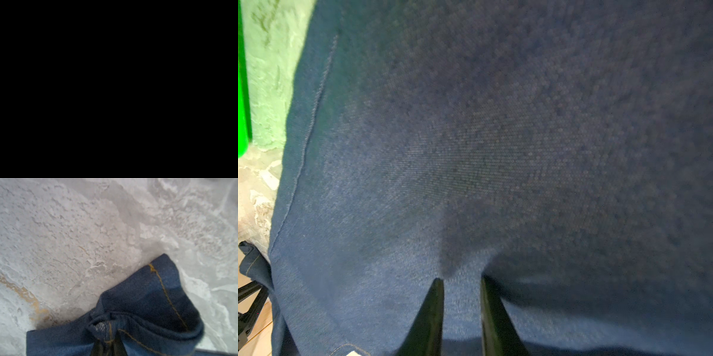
how far forward along the gripper's pointing direction is the folded cuff @ x=148, y=293 relative to the finger tips
(Unit: inches)

0.4 inches

How do I reposition the tool tip sideways and up or down so it's aimed at the folded cuff @ x=148, y=293, in inches?

1.4 inches right and 1.4 inches up

